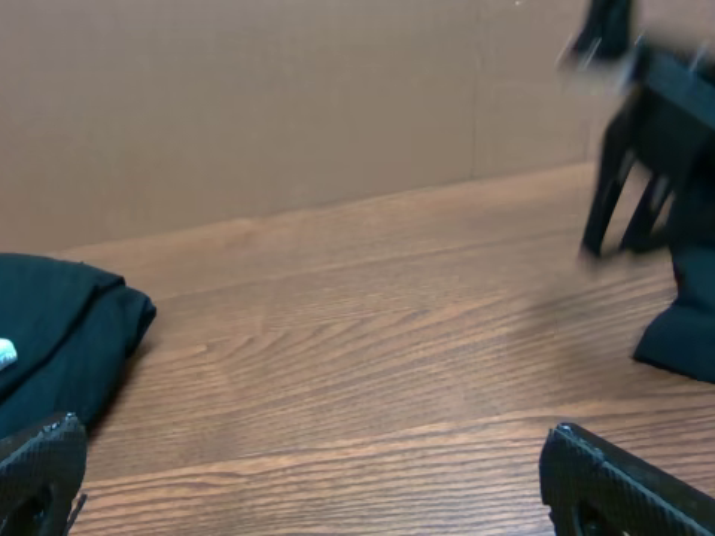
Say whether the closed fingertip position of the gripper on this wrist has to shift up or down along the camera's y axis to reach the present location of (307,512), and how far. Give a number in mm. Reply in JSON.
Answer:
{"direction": "down", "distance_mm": 97}

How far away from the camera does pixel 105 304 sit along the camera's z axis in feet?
1.139

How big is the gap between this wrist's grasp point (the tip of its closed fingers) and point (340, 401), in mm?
235

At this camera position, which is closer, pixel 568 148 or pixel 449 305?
pixel 449 305

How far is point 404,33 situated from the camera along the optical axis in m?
0.534

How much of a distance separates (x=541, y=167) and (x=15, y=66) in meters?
0.620

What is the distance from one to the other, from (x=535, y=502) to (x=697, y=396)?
12.8cm

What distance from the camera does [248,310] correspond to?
427 mm

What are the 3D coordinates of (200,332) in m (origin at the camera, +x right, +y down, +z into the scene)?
(-0.135, 0.056, 0.406)

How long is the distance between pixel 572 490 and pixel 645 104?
193 millimetres

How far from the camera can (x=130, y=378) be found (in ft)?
1.189

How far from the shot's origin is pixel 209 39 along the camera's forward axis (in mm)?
503

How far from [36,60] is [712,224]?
59.4 cm

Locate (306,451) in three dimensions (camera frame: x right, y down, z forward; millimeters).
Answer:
(-31, 111, 290)

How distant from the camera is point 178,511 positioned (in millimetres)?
261

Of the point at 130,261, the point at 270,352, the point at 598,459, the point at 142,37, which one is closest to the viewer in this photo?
the point at 598,459

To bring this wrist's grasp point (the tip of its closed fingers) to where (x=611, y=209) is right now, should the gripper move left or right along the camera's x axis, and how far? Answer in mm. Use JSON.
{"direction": "right", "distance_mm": 140}

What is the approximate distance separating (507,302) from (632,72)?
19.3cm

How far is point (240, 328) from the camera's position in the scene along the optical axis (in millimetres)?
404

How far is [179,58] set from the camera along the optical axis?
50.7 cm

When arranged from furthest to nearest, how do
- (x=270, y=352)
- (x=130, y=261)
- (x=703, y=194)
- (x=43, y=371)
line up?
(x=130, y=261) > (x=270, y=352) > (x=43, y=371) > (x=703, y=194)

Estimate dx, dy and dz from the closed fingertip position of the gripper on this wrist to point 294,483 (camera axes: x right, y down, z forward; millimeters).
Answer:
(-27, 88, 177)

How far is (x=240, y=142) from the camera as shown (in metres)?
0.560

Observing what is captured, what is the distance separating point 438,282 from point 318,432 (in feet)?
0.610

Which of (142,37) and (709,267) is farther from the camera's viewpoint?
(142,37)

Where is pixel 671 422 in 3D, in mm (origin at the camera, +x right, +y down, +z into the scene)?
(176, 87, 286)
